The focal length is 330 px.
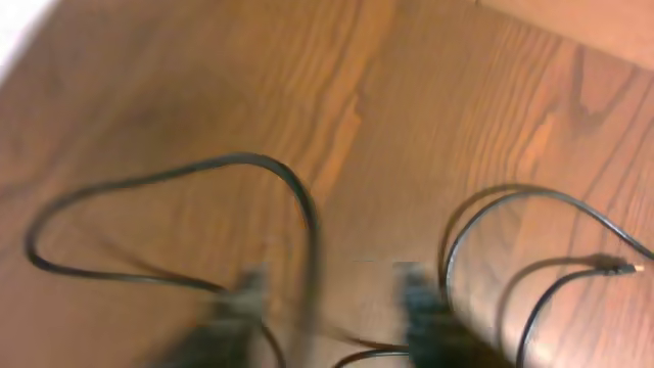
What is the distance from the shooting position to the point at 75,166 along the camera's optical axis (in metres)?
0.322

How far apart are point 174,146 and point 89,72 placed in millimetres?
126

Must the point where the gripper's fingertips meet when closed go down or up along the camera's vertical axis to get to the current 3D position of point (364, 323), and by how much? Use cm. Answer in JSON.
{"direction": "down", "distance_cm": 9.3}

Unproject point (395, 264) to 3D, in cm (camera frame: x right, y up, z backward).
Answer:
(6.7, -7.7, -31.0)

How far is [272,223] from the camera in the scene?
1.036ft

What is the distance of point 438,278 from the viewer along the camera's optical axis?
1.011ft

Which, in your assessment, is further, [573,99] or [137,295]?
[573,99]

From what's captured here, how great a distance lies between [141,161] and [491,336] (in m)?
0.370

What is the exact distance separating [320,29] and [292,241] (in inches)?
9.05

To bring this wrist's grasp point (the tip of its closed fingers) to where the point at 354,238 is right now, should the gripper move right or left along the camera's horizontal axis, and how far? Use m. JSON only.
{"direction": "right", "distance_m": 0.029}

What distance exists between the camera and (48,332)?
29.1 cm

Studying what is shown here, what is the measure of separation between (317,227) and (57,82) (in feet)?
1.009

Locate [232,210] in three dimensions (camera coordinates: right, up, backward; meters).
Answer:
(-0.088, -0.027, -0.317)

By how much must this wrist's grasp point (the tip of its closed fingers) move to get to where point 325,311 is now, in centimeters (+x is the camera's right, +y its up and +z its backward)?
(0.1, -8.2, -20.5)

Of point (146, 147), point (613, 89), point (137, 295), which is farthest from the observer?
point (613, 89)

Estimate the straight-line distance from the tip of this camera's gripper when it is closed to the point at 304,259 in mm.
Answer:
219

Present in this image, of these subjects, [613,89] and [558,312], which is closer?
[558,312]

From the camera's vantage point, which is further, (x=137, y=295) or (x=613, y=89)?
(x=613, y=89)

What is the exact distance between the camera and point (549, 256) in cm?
31.4

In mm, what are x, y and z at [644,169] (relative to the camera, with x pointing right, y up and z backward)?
(327, 13, -335)

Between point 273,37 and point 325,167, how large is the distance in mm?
155

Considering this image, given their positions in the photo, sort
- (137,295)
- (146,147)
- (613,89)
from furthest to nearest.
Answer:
(613,89) > (146,147) > (137,295)

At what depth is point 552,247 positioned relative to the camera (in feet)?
1.037

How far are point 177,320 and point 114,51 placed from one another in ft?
0.929

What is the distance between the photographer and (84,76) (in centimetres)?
34.2

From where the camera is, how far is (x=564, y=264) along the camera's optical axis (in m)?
0.313

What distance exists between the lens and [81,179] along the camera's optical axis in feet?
1.049
